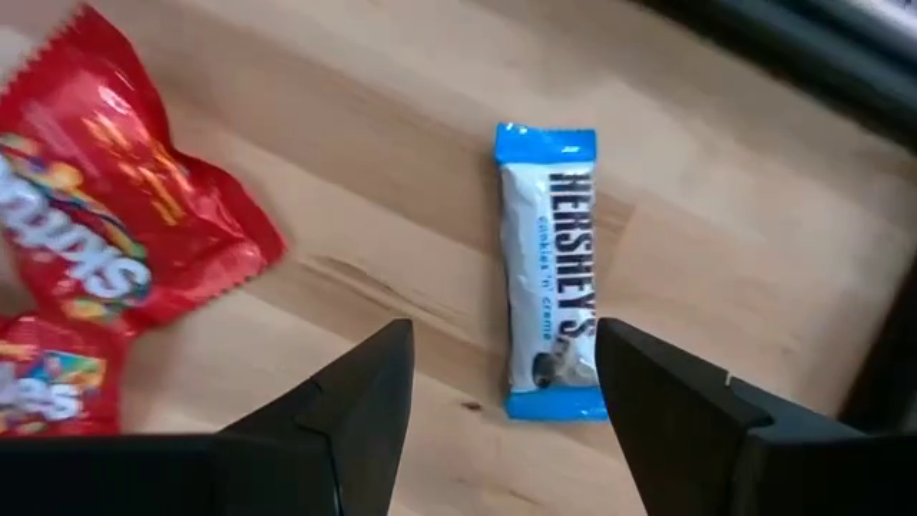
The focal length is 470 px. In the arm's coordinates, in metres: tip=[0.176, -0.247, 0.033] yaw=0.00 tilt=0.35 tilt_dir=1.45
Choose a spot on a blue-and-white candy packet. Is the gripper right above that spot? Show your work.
Blue-and-white candy packet: pixel (552, 270)
Where the gripper would land: (493, 311)
Gap right in the picture ≈ 0.017 m
Gap up in the picture ≈ 0.015 m
Picture right, in the arm's axes = (cos(yaw), sin(yaw)) = (cos(0.00), sin(0.00)) = (1.000, 0.000)
Picture up, in the arm's axes = (-sin(yaw), cos(yaw)) = (0.000, 1.000)
Move = gap right × picture right + gap up × picture up = 0.017 × (1.000, 0.000) + 0.015 × (0.000, 1.000) = (0.017, 0.015) m
New position = tip + move = (0.176, -0.247) + (0.017, 0.015) = (0.193, -0.232) m
Distance to move = √(0.017² + 0.015²) = 0.023 m
Lined up (within 0.02 m)? 0.023 ≥ 0.02, so no
